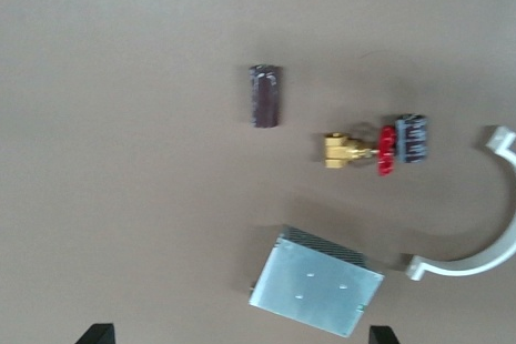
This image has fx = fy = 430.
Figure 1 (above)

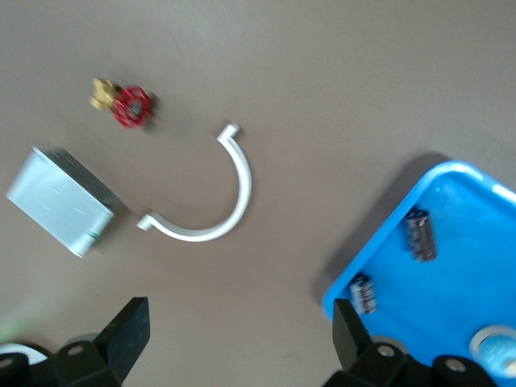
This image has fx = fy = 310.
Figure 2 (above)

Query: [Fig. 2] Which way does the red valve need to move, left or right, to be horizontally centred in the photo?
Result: right
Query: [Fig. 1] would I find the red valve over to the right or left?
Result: right
